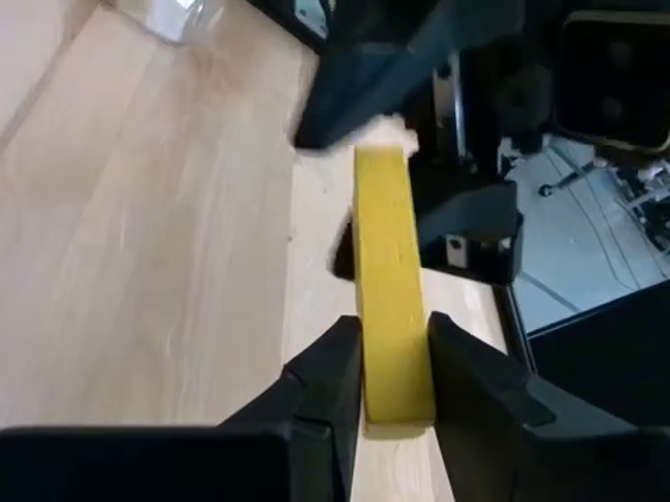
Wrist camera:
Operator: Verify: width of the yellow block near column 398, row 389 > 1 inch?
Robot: nope
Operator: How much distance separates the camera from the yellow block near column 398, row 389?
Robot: Its depth is about 0.091 meters.
